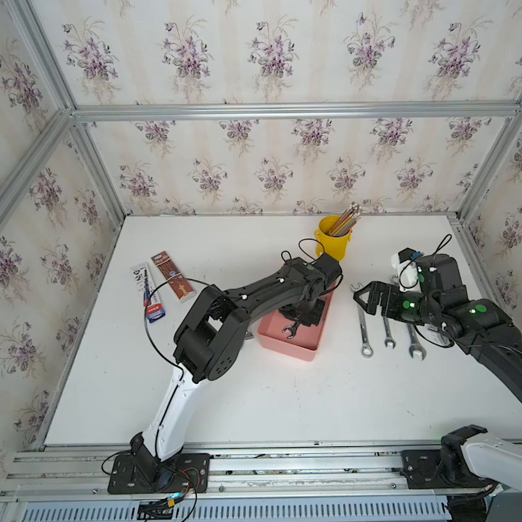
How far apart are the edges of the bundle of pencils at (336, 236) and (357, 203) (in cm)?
11.3
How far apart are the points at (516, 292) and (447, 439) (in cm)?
55.5
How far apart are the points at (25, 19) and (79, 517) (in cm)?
102.9
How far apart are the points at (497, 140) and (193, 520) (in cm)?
121.4
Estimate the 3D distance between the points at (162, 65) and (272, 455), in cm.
94.8
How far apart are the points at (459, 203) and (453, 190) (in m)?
0.068
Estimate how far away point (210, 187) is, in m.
1.186
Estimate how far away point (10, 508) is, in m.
0.711
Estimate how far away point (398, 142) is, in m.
1.081
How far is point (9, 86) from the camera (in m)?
0.767
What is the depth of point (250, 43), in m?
0.866
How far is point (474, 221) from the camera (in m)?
1.228
